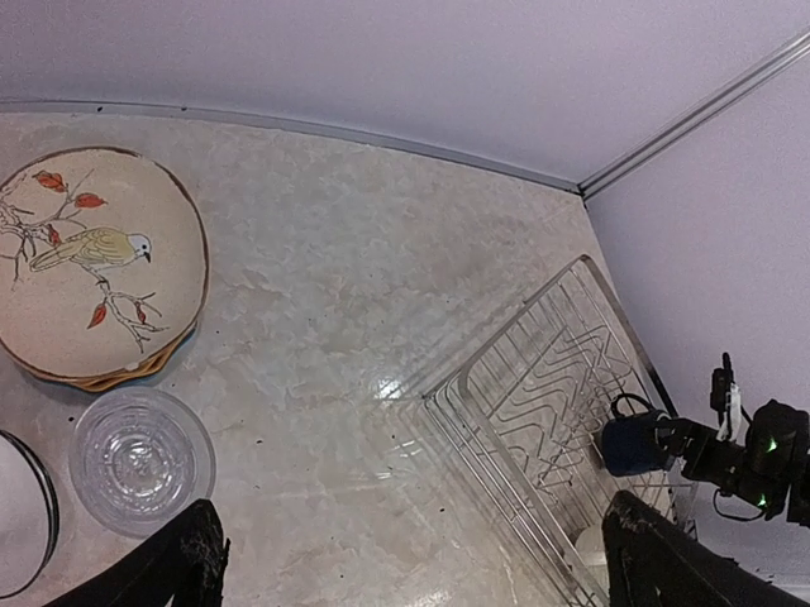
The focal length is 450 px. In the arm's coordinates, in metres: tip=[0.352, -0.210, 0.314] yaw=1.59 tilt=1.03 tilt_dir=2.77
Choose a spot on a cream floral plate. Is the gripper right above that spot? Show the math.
Cream floral plate: at (105, 249)
Spot straight below the gripper: (216, 504)
Offset right in the picture ≈ -0.128 m
Offset up in the picture ≈ 0.178 m
Picture right, in the arm's axes = (cos(yaw), sin(yaw)) = (cos(1.59), sin(1.59)) = (-0.019, 1.000)
Picture up, in the arm's axes = (-sin(yaw), cos(yaw)) = (-1.000, -0.019)
Move = offset right * picture right + offset up * picture up = -0.128 * (-0.019, 1.000) + 0.178 * (-1.000, -0.019) = (-0.176, -0.131) m
New position = tip + move = (0.352, -0.210) + (-0.176, -0.131) = (0.176, -0.341) m
Distance to move = sqrt((-0.176)^2 + (-0.131)^2) = 0.219 m
Lined up (within 0.02 m)? 0.219 >= 0.02, so no
